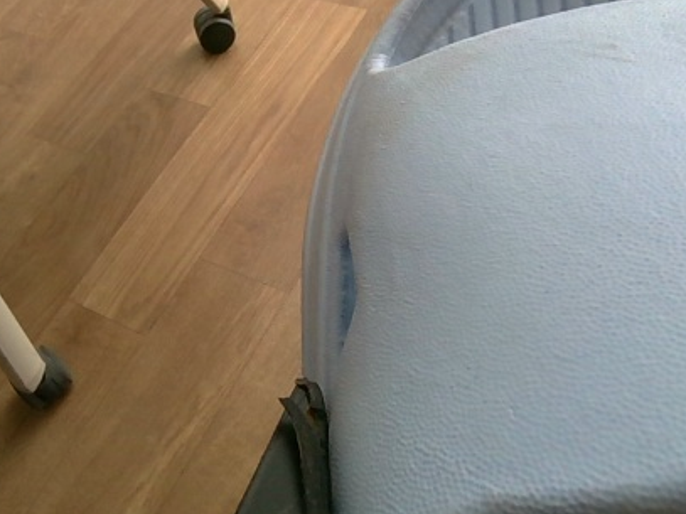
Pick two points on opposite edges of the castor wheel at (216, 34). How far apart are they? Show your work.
Real size ≈ 5.4 cm
Edge pixels: (209, 9), (222, 53)
Size in pixels = sqrt((222 - 209)^2 + (53 - 9)^2) = 46 px
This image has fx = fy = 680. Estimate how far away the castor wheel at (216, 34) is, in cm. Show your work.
Distance from the camera = focal length * real size / size in pixels = 680 * 5.4 / 46 = 79.8 cm
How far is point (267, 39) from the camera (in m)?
0.843
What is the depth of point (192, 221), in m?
0.715
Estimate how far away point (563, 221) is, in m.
0.069
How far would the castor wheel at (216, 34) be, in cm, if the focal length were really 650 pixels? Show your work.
Distance from the camera = focal length * real size / size in pixels = 650 * 5.4 / 46 = 76.3 cm
